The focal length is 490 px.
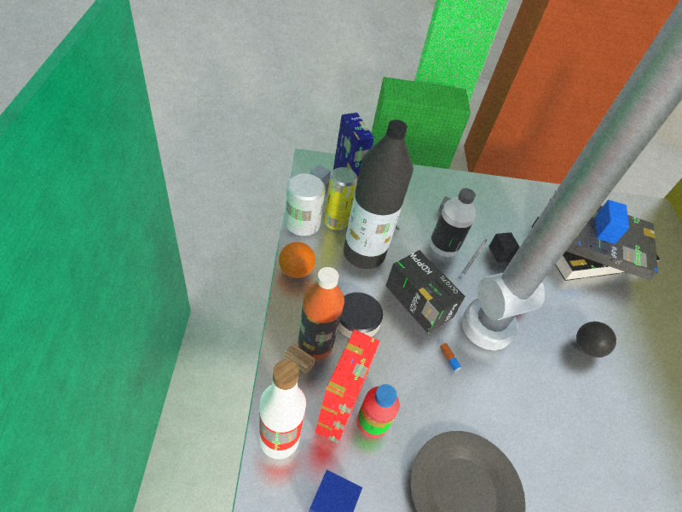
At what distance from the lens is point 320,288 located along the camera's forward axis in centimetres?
71.0

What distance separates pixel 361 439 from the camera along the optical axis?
0.759 metres

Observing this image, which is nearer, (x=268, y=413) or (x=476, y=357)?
(x=268, y=413)

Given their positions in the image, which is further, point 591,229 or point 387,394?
point 591,229

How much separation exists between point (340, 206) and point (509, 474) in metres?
0.548

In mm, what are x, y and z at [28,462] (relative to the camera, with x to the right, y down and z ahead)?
(-492, 324, 768)

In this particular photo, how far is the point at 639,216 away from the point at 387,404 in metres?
0.879

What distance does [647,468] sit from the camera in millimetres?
789

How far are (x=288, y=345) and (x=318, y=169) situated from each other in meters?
0.427

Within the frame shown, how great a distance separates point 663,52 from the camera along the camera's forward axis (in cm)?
48.4

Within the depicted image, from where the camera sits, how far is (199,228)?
2.034 meters

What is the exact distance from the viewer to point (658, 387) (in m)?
0.887

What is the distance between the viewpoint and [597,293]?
1.009 metres

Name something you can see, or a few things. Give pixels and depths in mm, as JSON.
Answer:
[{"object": "box", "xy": [424, 291], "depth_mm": 864}, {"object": "bottle", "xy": [378, 198], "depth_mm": 821}]

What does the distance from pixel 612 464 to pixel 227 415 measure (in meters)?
1.133

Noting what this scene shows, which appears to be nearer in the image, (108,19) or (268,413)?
(268,413)

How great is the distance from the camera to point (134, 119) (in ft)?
3.379

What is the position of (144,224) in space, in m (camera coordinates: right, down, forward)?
(-0.472, -0.077, 1.172)
